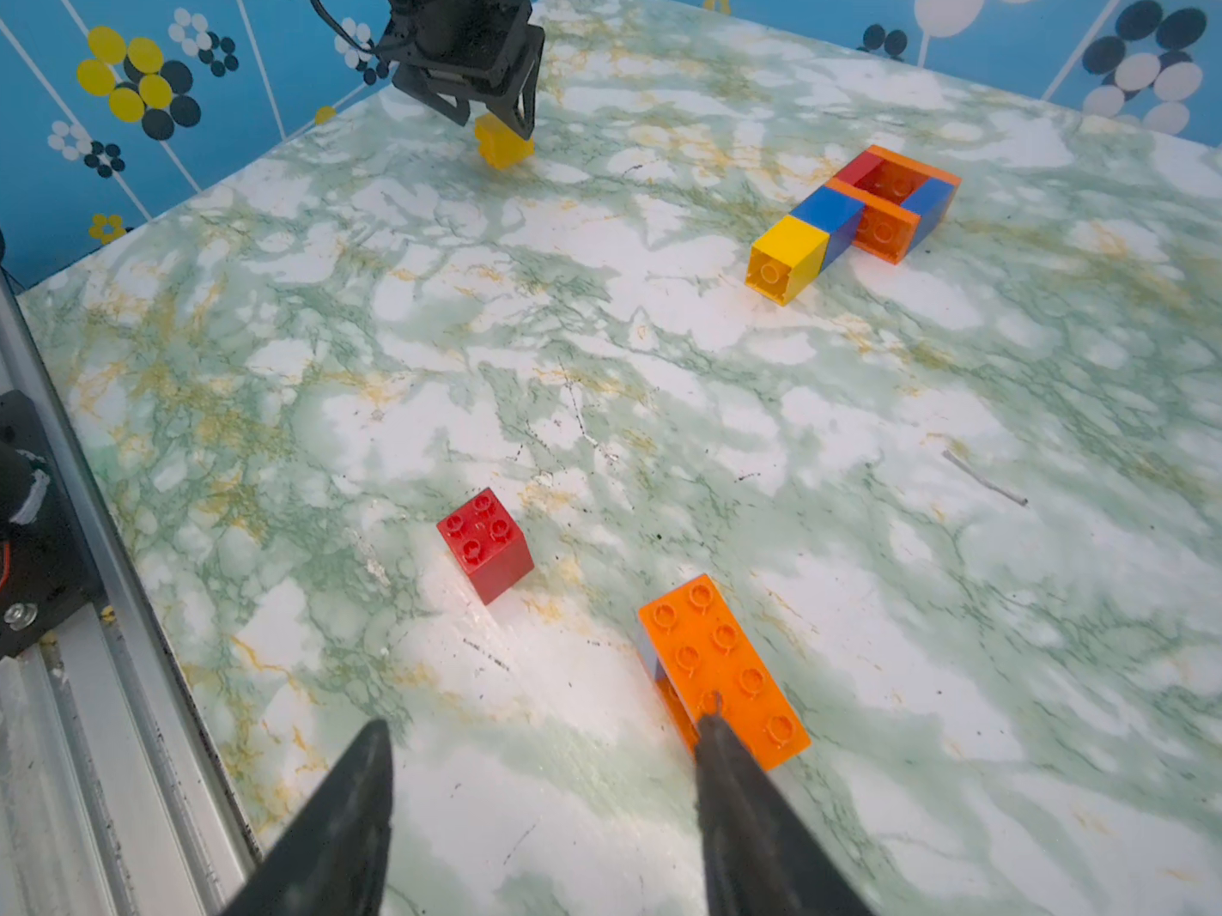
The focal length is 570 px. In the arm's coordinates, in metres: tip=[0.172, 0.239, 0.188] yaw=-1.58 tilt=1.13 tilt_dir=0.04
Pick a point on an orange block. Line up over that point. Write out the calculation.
Orange block: pixel (715, 679)
Where the gripper would land: (588, 848)
Offset right in the image ≈ 0.051 m
Offset up in the image ≈ 0.043 m
Image right, in the arm's axes = (cos(yaw), sin(yaw)) = (cos(-1.58), sin(-1.58)) = (-0.009, -1.000)
Image up, in the arm's axes = (-sin(yaw), cos(yaw)) = (1.000, -0.009)
Move = offset right · image right + offset up · image up = 0.051 · (-0.009, -1.000) + 0.043 · (1.000, -0.009) = (0.043, -0.051) m
Goal = tip + move = (0.172, 0.239) + (0.043, -0.051) = (0.215, 0.188) m
Length of the move = √(0.043² + (-0.051)²) = 0.067 m
Lined up to begin with (within 0.02 m)? 0.067 ≥ 0.02, so no
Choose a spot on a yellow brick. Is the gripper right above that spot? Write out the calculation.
Yellow brick: pixel (784, 264)
Where the gripper would land: (588, 848)
Offset right in the image ≈ 0.142 m
Offset up in the image ≈ 0.286 m
Image right, in the arm's axes = (cos(yaw), sin(yaw)) = (cos(-1.58), sin(-1.58)) = (-0.009, -1.000)
Image up, in the arm's axes = (-sin(yaw), cos(yaw)) = (1.000, -0.009)
Move = offset right · image right + offset up · image up = 0.142 · (-0.009, -1.000) + 0.286 · (1.000, -0.009) = (0.285, -0.145) m
Goal = tip + move = (0.172, 0.239) + (0.285, -0.145) = (0.457, 0.094) m
Length of the move = √(0.285² + (-0.145)²) = 0.320 m
Lined up (within 0.02 m)? 0.320 ≥ 0.02, so no
